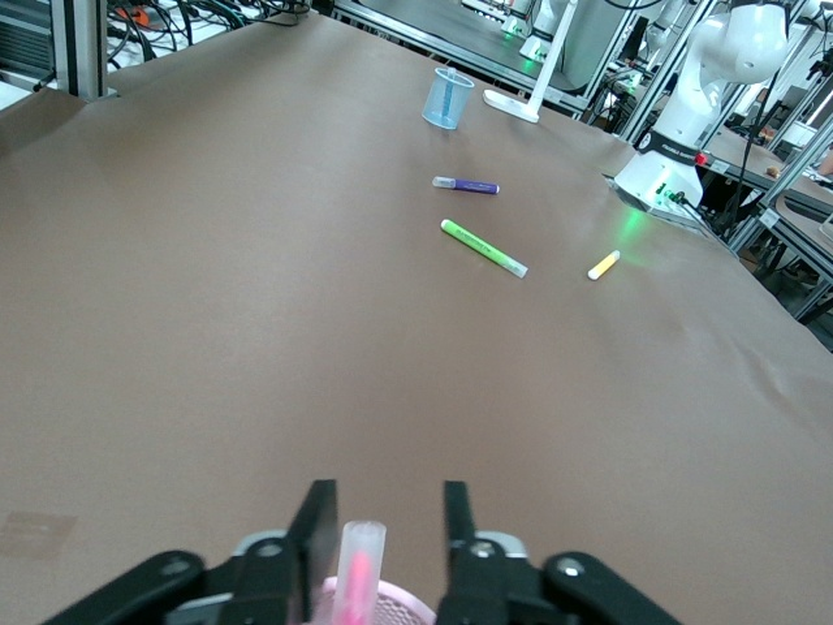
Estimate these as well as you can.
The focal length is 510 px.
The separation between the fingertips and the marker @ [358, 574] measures 2 centimeters.
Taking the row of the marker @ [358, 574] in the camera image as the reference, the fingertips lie above it.
